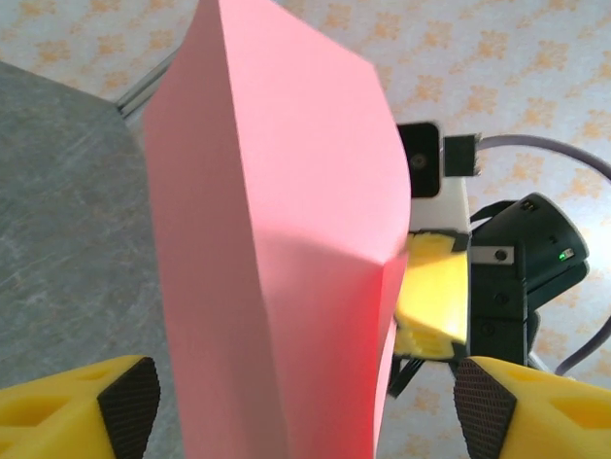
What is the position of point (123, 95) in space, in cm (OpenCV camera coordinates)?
(-39.2, -28.9, 81.7)

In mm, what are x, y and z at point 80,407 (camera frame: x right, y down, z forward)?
(-39, 31, 65)

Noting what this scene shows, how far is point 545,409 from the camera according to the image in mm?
65

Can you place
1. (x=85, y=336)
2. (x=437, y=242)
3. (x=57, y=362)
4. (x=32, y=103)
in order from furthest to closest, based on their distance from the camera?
(x=32, y=103), (x=85, y=336), (x=57, y=362), (x=437, y=242)

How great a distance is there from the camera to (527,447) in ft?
0.212

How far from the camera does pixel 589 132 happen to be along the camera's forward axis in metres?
0.647

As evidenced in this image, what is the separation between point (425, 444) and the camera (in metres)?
0.711

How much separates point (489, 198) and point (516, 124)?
0.134 m

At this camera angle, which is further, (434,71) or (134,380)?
(434,71)

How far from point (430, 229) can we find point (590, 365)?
689 millimetres

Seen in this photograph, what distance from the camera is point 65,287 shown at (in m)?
0.441

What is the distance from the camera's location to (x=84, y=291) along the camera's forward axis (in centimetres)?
46.3

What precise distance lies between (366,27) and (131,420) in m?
0.772

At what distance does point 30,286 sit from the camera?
15.92 inches

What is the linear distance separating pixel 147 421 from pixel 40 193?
511mm

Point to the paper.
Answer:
(277, 269)

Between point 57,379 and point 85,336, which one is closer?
point 57,379

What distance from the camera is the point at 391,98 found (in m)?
0.708
